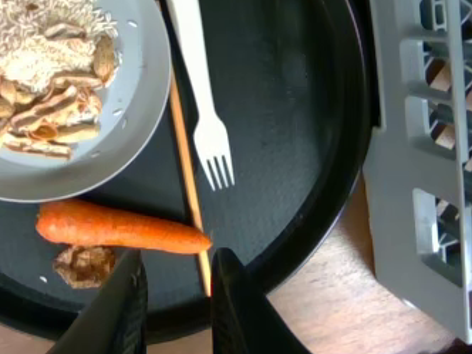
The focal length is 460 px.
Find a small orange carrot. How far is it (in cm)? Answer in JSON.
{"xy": [76, 222], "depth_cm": 32.0}
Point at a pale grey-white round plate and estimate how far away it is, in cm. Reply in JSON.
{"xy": [22, 178], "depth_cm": 32.6}
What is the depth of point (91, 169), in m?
0.333
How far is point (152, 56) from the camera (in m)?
0.326
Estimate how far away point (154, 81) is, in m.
0.328
